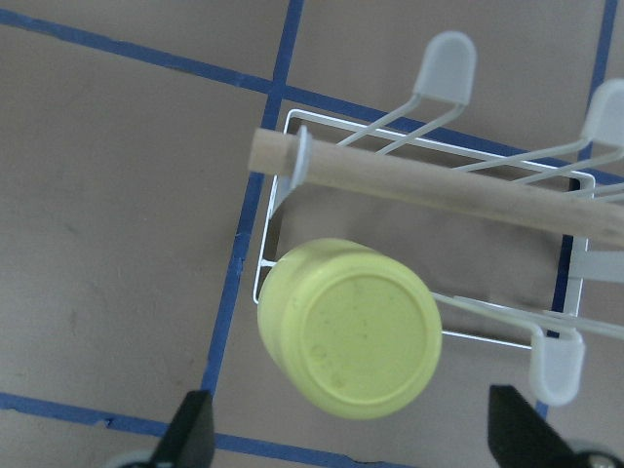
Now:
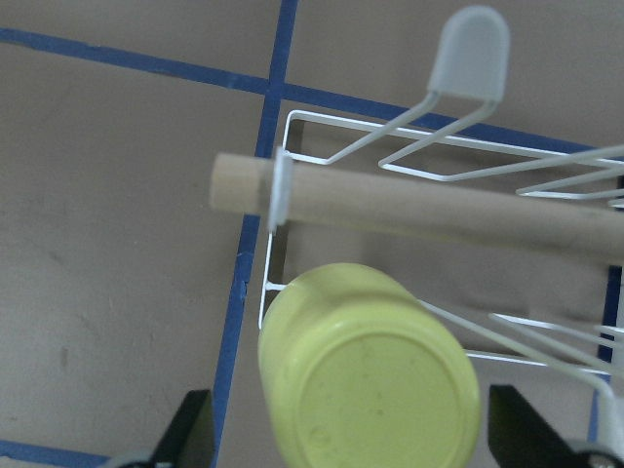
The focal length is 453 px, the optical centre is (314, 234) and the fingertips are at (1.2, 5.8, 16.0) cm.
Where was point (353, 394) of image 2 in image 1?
[345, 321]
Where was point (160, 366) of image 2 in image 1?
[161, 331]
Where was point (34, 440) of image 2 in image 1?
[40, 395]
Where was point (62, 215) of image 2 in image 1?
[79, 191]
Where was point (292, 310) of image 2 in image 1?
[295, 264]
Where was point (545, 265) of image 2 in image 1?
[505, 258]
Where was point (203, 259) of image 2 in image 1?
[205, 238]
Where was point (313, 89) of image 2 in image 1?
[311, 92]
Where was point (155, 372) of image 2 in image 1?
[156, 337]
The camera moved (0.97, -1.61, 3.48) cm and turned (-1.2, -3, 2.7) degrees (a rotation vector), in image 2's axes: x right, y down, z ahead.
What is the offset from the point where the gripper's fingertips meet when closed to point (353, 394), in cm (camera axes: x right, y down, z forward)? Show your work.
Match in image 1: (345, 321)
Lens distortion: small
With the camera's turn undone = (345, 321) rotated by (1.2, 3, -2.7) degrees = (373, 310)
Disparity in y = 310 − 394 = -84 px
Pixels from centre = 310 − 234 = 76 px
Depth = (focal length × move down − pixels from centre × move ahead) ÷ disparity = (453 × (-1.61) − 76 × 3.48) ÷ (-84) = (-729.33 − 264.48) ÷ (-84) = -993.81 ÷ (-84) = 11.8 cm
Right of the camera = (x − centre x) × depth ÷ focal length = (353 − 314) × 11.8 ÷ 453 = 1.0 cm
Down from the camera = (y − centre y) × depth ÷ focal length = (394 − 234) × 11.8 ÷ 453 = 4.2 cm
Offset = (right, down, depth) − fingertips = (1.0, 4.2, 11.8) − (1.2, 5.8, 16.0) = (-0.2, -1.6, -4.2) cm
Would the fingertips close on that exact spot? no
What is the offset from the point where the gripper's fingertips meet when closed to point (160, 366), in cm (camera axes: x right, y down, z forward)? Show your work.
Match in image 1: (161, 331)
Lens distortion: small
With the camera's turn undone = (161, 331) rotated by (1.2, 3, -2.7) degrees = (192, 326)
Disparity in y = 326 − 366 = -40 px
Pixels from centre = 326 − 234 = 92 px
Depth = (focal length × move down − pixels from centre × move ahead) ÷ disparity = (453 × (-1.61) − 92 × 3.48) ÷ (-40) = (-729.33 − 320.16) ÷ (-40) = -1049.49 ÷ (-40) = 26.2 cm
Right of the camera = (x − centre x) × depth ÷ focal length = (160 − 314) × 26.2 ÷ 453 = -8.9 cm
Down from the camera = (y − centre y) × depth ÷ focal length = (366 − 234) × 26.2 ÷ 453 = 7.6 cm
Offset = (right, down, depth) − fingertips = (-8.9, 7.6, 26.2) − (1.2, 5.8, 16.0) = (-10.1, 1.8, 10.2) cm
Would the fingertips close on that exact spot? no
